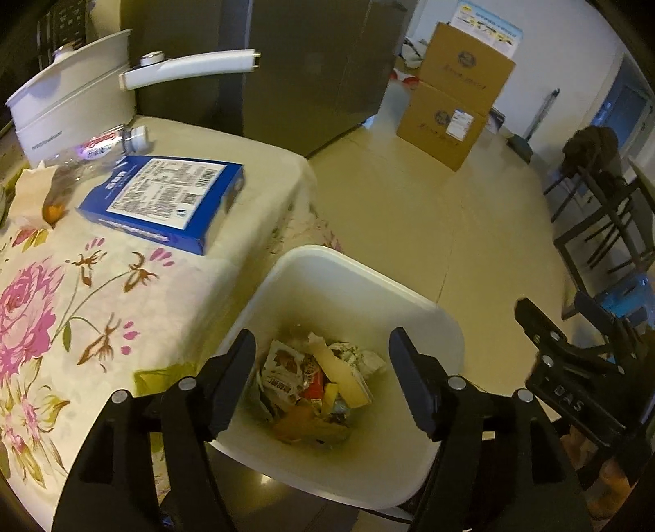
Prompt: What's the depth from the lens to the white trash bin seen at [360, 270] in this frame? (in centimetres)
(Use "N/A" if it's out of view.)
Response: roughly 26.1 cm

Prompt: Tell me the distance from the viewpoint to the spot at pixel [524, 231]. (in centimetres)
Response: roughly 86.3 cm

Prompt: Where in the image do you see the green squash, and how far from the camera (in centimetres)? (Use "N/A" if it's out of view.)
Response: N/A

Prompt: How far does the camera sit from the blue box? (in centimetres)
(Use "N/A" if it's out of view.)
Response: roughly 17.1 cm

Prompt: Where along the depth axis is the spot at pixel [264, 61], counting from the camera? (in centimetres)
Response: roughly 30.6 cm

